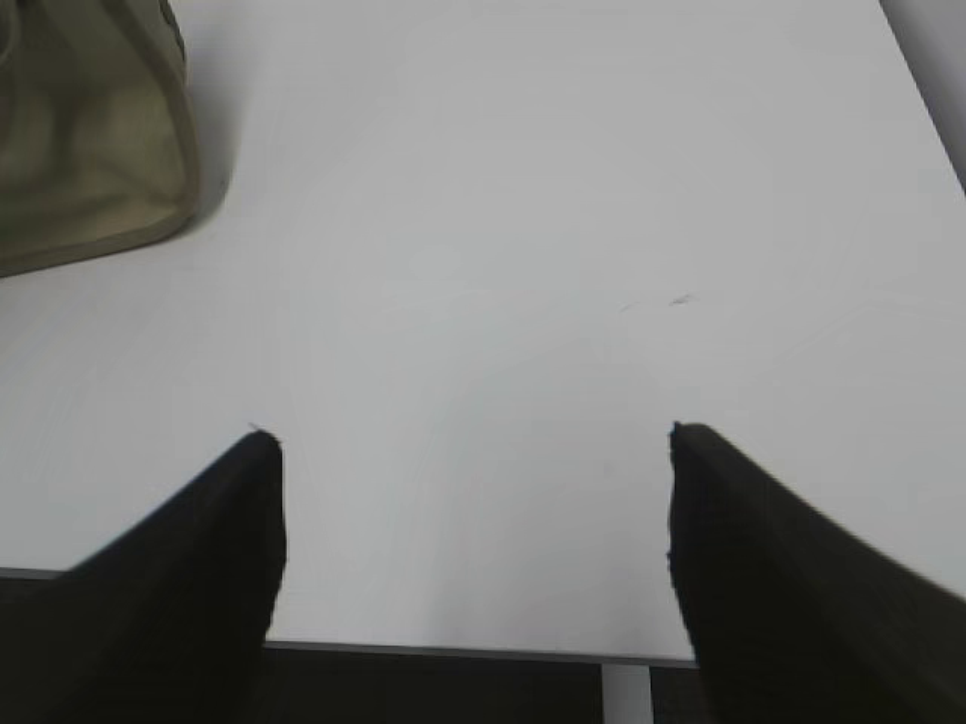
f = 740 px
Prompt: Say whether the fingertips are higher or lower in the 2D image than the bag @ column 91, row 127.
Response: Lower.

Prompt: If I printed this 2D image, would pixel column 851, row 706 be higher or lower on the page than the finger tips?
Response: Lower.

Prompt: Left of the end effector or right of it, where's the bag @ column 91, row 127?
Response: Left.

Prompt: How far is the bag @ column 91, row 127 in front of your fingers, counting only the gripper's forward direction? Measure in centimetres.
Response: 34 centimetres.

